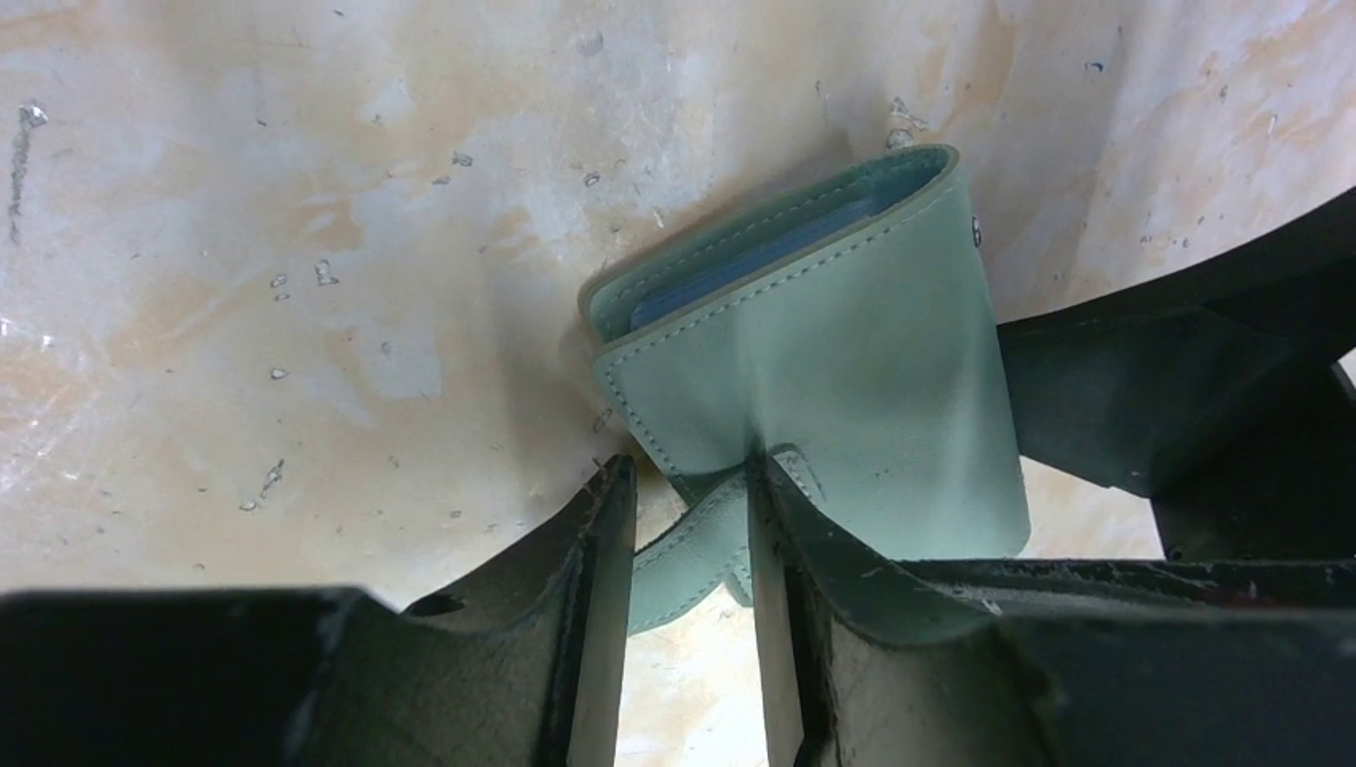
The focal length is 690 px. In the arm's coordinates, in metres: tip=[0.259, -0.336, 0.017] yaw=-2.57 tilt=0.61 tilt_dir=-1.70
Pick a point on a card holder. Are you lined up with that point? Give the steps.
Card holder: at (832, 368)
Spot straight below the gripper: (689, 473)
Gap right in the picture ~ 0.025 m
Gap up in the picture ~ 0.026 m
Picture right, in the arm's axes = (cos(yaw), sin(yaw)) = (cos(-2.57), sin(-2.57)) = (-0.841, -0.541)
Picture up, in the arm's axes = (-sin(yaw), cos(yaw)) = (0.541, -0.841)
Move = gap right * picture right + gap up * picture up = 0.025 * (-0.841, -0.541) + 0.026 * (0.541, -0.841) = (-0.007, -0.035) m
Target = tip + move = (0.259, -0.336) + (-0.007, -0.035) = (0.252, -0.371) m
Length of the move = sqrt((-0.007)**2 + (-0.035)**2) = 0.036 m
Lined up (within 0.02 m)? 0.036 >= 0.02, so no
